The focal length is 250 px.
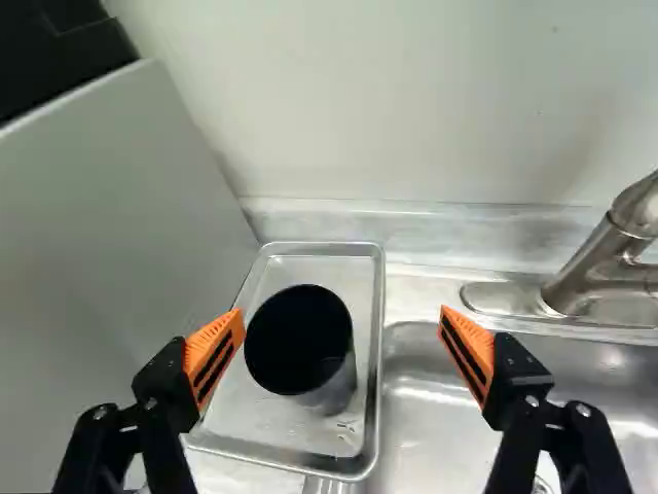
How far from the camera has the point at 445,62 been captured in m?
0.257

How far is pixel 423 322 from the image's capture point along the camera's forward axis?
0.372 m

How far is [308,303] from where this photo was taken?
0.228 m

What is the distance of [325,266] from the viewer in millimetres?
453

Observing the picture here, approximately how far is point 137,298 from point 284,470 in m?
0.243

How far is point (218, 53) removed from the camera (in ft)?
0.950

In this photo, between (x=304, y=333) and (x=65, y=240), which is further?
(x=304, y=333)

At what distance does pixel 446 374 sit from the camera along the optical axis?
1.381 ft

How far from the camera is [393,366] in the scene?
0.403 meters

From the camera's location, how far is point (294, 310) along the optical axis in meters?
0.233

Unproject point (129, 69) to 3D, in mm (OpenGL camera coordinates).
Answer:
(-189, 168, -215)

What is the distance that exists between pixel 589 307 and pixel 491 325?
0.394ft

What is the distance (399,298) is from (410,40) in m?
0.324

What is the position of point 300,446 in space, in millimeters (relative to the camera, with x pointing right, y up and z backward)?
(-44, -215, -279)

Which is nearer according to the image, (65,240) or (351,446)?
(65,240)

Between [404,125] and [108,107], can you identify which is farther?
[404,125]

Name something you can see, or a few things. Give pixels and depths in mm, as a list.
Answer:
- cup (298, 346): 266 mm
- tray (246, 415): 307 mm

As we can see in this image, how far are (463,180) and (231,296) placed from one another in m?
0.389
